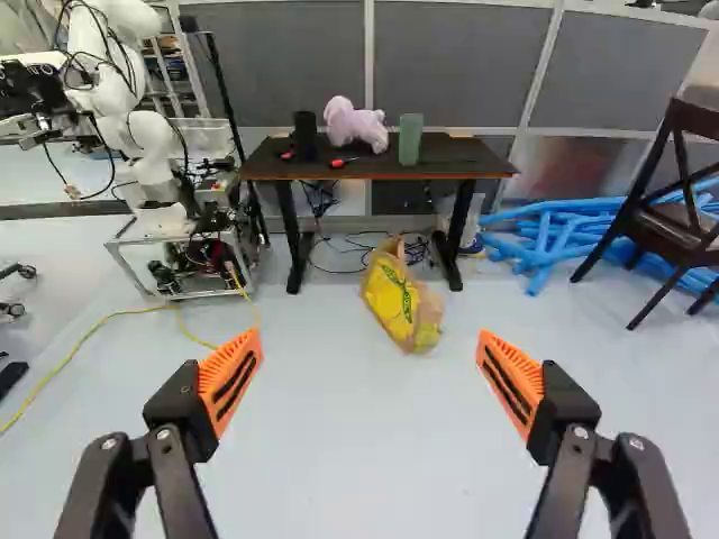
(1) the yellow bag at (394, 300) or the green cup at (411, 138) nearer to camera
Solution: green cup
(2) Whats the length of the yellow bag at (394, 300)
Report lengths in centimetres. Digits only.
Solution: 48.9
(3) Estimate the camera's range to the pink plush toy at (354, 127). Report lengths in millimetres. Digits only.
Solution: 1123
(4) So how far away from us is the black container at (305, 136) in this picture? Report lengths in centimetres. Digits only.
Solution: 102.5
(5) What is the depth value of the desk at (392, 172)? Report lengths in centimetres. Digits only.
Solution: 101.7
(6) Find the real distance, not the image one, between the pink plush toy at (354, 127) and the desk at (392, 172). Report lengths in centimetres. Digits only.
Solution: 29.5
